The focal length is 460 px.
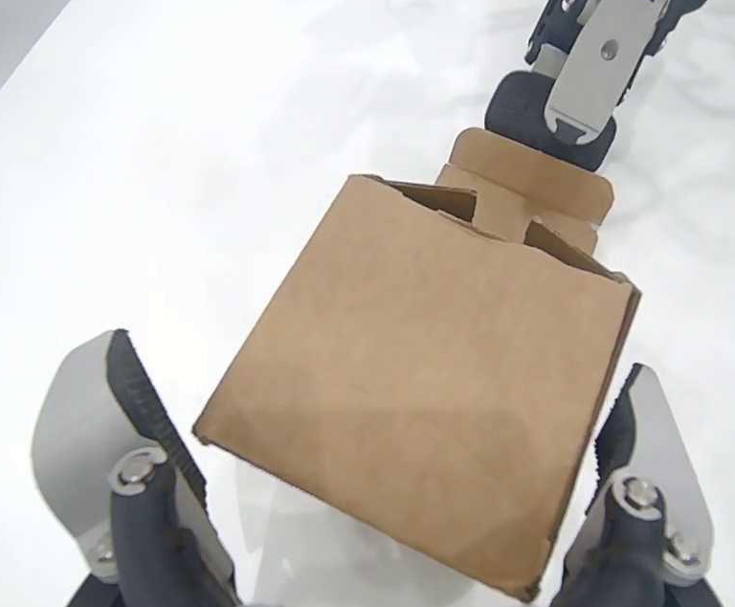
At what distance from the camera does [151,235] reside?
225mm

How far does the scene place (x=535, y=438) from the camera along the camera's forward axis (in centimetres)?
9.6

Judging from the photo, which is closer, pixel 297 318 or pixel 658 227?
pixel 297 318

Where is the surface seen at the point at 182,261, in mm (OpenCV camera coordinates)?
(-85, -19, 217)

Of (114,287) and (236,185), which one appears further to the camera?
(236,185)

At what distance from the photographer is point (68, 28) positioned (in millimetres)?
299

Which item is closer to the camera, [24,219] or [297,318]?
[297,318]

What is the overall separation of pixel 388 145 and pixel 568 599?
0.723 feet

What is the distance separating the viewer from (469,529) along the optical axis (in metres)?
0.089

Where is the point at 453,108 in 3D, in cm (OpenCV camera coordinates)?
(4.6, -10.4, 25.2)

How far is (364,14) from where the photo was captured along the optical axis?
0.948ft

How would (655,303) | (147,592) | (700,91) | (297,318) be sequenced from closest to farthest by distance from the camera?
(147,592) < (297,318) < (655,303) < (700,91)

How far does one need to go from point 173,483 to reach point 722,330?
8.71 inches

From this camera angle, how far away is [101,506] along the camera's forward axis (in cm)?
7.9

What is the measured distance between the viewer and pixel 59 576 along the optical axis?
0.159 metres

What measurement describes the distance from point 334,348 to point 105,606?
2.55 inches

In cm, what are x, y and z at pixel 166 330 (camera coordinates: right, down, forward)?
(-8.7, 1.2, 20.2)

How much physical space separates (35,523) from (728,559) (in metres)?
0.261

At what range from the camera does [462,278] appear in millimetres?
115

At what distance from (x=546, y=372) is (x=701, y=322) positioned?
0.456 feet

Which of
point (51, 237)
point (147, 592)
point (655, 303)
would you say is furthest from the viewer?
point (51, 237)

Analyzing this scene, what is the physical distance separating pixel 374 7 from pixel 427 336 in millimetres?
264

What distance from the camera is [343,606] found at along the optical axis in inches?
5.89
